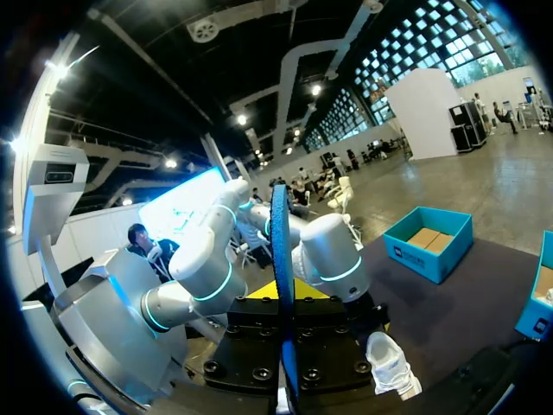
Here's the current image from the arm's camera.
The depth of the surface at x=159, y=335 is 0.31 meters.
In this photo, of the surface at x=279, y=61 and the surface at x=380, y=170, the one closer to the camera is the surface at x=279, y=61.
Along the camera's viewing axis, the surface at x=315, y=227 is 0.35 meters out.
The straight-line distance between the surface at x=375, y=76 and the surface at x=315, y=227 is 7.36 meters.
